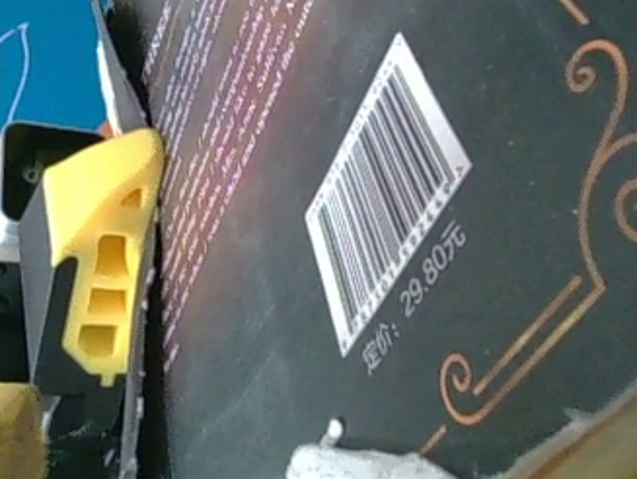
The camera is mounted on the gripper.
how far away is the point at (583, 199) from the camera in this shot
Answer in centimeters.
about 6.3 centimeters
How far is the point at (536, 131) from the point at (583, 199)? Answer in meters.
about 0.008 meters
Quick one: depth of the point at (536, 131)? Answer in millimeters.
about 69 millimeters
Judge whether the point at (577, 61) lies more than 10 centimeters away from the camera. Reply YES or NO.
NO
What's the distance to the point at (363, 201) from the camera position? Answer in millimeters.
about 97 millimeters
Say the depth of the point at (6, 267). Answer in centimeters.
about 23.7 centimeters
